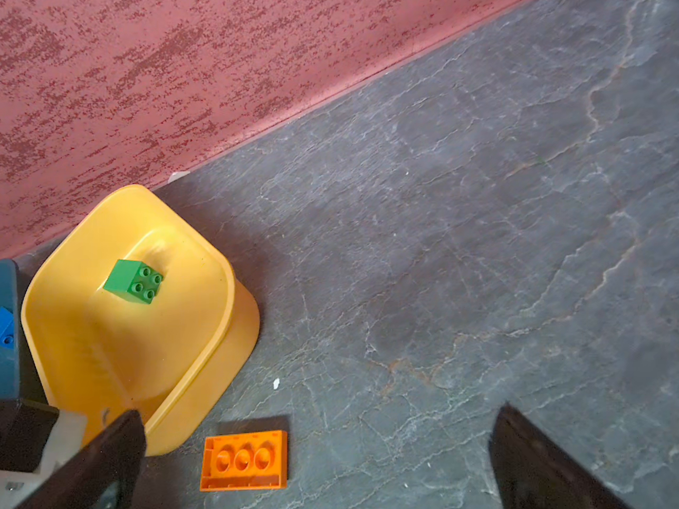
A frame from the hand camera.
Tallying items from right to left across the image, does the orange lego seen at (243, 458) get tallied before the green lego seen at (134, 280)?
yes
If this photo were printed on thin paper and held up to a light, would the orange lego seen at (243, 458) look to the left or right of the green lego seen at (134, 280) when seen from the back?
left
